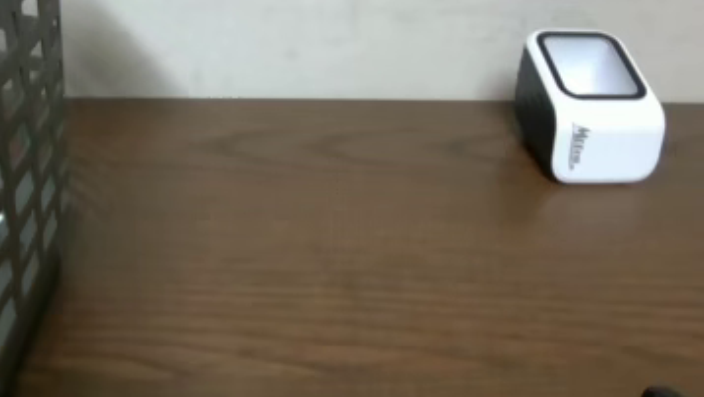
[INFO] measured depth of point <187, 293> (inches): 14.5
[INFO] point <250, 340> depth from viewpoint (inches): 13.4
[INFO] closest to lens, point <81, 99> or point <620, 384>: point <620, 384>
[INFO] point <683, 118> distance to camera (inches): 24.8
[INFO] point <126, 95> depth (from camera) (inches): 23.6
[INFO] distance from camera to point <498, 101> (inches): 25.3
